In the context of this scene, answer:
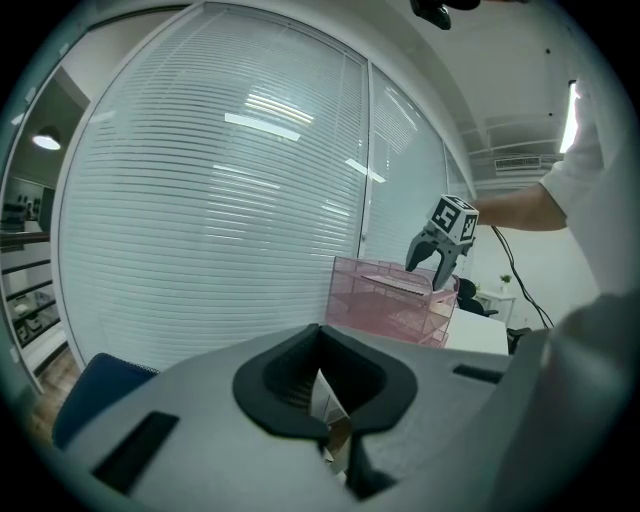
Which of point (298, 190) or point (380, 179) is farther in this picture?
point (380, 179)

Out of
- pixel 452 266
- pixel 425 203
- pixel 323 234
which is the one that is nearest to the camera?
pixel 452 266

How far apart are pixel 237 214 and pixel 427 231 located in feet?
1.60

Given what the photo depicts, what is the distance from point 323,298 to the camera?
0.55m

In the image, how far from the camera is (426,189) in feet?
2.89

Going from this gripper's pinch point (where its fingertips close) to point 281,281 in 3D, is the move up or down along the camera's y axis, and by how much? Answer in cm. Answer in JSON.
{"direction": "down", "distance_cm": 3.4}

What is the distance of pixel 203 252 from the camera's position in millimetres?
344

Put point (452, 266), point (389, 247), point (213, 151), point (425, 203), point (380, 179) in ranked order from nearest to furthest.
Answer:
1. point (452, 266)
2. point (213, 151)
3. point (380, 179)
4. point (389, 247)
5. point (425, 203)

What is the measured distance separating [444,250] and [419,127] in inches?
47.99

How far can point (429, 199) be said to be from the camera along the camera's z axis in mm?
912

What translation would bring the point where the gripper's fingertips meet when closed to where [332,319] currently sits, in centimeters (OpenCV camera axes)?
(3.2, 16.1, 35.6)

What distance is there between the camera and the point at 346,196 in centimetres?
54.9

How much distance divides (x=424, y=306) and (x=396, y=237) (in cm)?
56.1

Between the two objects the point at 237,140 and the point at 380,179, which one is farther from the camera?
the point at 380,179

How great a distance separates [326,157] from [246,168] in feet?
0.92

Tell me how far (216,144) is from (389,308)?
61.8 cm

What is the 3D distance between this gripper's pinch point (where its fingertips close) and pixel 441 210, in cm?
31.0

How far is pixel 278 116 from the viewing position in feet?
1.28

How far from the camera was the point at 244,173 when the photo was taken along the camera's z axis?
374 millimetres

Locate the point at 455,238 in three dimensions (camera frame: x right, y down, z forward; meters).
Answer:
(0.256, -0.029, 0.229)

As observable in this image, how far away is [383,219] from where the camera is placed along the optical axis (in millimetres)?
658

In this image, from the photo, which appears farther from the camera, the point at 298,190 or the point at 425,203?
the point at 425,203

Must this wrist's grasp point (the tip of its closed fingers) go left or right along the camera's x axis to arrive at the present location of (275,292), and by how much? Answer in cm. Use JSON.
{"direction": "left", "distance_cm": 14.8}

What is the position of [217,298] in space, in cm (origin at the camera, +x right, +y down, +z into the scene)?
(-28.9, 12.6, 36.9)

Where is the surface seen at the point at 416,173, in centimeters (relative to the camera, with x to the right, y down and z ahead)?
(61.4, -51.4, 80.0)

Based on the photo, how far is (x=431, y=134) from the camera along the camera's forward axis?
37.39 inches

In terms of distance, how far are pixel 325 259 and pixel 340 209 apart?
19.3 centimetres
